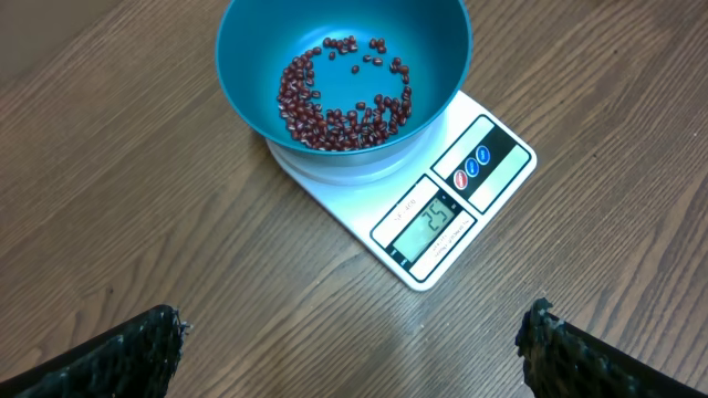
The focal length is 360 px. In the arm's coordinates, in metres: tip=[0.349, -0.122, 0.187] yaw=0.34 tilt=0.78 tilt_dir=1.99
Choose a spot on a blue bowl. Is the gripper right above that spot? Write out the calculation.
Blue bowl: pixel (344, 76)
Where the gripper would land: (372, 321)
Error right in the picture ≈ -0.020 m
Error up in the picture ≈ 0.189 m
Picture right, in the arm's axes = (cos(yaw), sin(yaw)) = (cos(0.34), sin(0.34)) = (0.943, 0.333)
Picture up, in the arm's axes = (-sin(yaw), cos(yaw)) = (-0.333, 0.943)
Move = error right × picture right + error up × picture up = -0.020 × (0.943, 0.333) + 0.189 × (-0.333, 0.943) = (-0.082, 0.172) m
New position = tip + move = (0.349, -0.122) + (-0.082, 0.172) = (0.267, 0.050) m
Length of the move = √((-0.082)² + 0.172²) = 0.191 m
Lined up (within 0.02 m)? 0.191 ≥ 0.02, so no
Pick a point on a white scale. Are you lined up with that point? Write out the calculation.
White scale: pixel (436, 210)
Where the gripper would land: (372, 321)
Error right in the picture ≈ 0.051 m
Error up in the picture ≈ 0.083 m
Picture right, in the arm's axes = (cos(yaw), sin(yaw)) = (cos(0.34), sin(0.34)) = (0.943, 0.333)
Picture up, in the arm's axes = (-sin(yaw), cos(yaw)) = (-0.333, 0.943)
Move = error right × picture right + error up × picture up = 0.051 × (0.943, 0.333) + 0.083 × (-0.333, 0.943) = (0.020, 0.095) m
New position = tip + move = (0.349, -0.122) + (0.020, 0.095) = (0.369, -0.027) m
Length of the move = √(0.020² + 0.095²) = 0.097 m
Lined up (within 0.02 m)? 0.097 ≥ 0.02, so no
